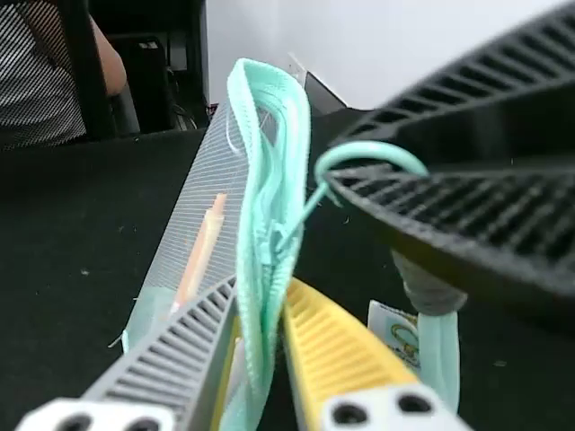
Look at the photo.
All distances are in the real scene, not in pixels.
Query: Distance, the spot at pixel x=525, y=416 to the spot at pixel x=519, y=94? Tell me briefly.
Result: About 26.0 cm apart.
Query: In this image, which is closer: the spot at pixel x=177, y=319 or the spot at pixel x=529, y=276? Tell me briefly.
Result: It's the spot at pixel x=529, y=276.
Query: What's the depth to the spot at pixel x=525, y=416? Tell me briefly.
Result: I'd estimate 26.2 cm.
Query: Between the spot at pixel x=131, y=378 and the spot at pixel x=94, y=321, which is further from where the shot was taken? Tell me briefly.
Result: Probably the spot at pixel x=94, y=321.
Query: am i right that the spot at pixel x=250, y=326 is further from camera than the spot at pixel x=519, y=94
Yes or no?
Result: Yes.
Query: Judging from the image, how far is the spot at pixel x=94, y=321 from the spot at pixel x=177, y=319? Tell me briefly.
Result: 26.7 cm or so.
